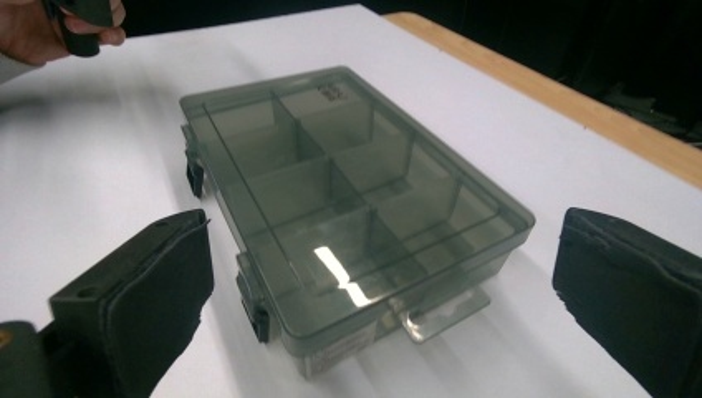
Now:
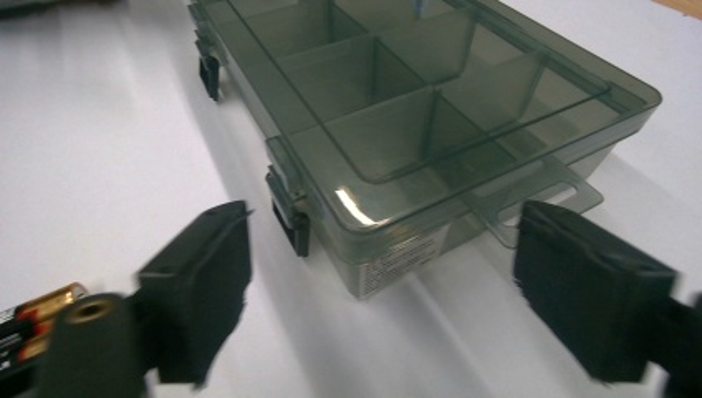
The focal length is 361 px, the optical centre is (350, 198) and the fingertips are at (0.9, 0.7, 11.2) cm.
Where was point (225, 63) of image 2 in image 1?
[208, 176]
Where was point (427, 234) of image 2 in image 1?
[359, 330]
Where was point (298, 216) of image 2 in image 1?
[260, 313]
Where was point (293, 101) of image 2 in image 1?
[258, 221]
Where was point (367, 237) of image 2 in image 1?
[307, 339]
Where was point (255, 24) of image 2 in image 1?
[233, 144]
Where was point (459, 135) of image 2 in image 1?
[388, 248]
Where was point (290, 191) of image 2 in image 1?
[253, 295]
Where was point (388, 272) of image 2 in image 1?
[330, 359]
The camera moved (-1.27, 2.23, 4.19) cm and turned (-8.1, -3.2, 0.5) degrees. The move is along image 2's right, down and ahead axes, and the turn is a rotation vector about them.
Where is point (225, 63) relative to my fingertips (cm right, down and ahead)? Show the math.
In image 1: (208, 176)
Lens distortion: small
Corrected for the turn = (208, 176) rotated by (8.1, 3.2, -0.5) degrees = (228, 126)
Parallax in y = 126 - 63 = 63 px
Pixels from centre = 126 - 198 = -72 px
Depth = (focal length × move down - pixels from centre × move ahead) / parallax = (361 × 2.23 - (-72) × 4.19) / 63 = (805.03 - (-301.68)) / 63 = 1106.71 / 63 = 17.6 cm
Right of the camera = (x - centre x) × depth / focal length = (225 - 350) × 17.6 / 361 = -6.1 cm
Down from the camera = (y - centre y) × depth / focal length = (63 - 198) × 17.6 / 361 = -6.6 cm
Offset = (right, down, depth) - fingertips = (-6.1, -6.6, 17.6) - (0.9, 0.7, 11.2) = (-7.0, -7.3, 6.4) cm
Between the fingers? no
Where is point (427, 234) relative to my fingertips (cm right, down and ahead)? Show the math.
In image 1: (359, 330)
Lens distortion: small
Corrected for the turn = (359, 330) rotated by (8.1, 3.2, -0.5) degrees = (379, 275)
Parallax in x = 379 - 427 = -48 px
Pixels from centre = 379 - 350 = 29 px
Depth = (focal length × move right - pixels from centre × move ahead) / parallax = (361 × (-1.27) - 29 × 4.19) / (-48) = (-458.47 - 121.51) / (-48) = -579.98 / (-48) = 12.1 cm
Right of the camera = (x - centre x) × depth / focal length = (427 - 350) × 12.1 / 361 = 2.6 cm
Down from the camera = (y - centre y) × depth / focal length = (234 - 198) × 12.1 / 361 = 1.2 cm
Offset = (right, down, depth) - fingertips = (2.6, 1.2, 12.1) - (0.9, 0.7, 11.2) = (1.7, 0.5, 0.9) cm
Between the fingers? maybe
